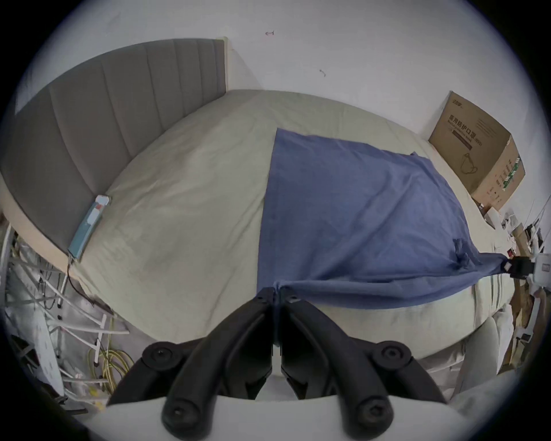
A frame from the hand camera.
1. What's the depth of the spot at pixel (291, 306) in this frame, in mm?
80 millimeters
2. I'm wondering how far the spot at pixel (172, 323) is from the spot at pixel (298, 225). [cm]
22.5 centimeters
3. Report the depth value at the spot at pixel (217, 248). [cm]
21.6 centimeters
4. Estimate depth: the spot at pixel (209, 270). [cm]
19.8 centimeters
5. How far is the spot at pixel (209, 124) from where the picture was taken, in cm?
44.7 centimeters
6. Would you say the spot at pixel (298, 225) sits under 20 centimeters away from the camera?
no
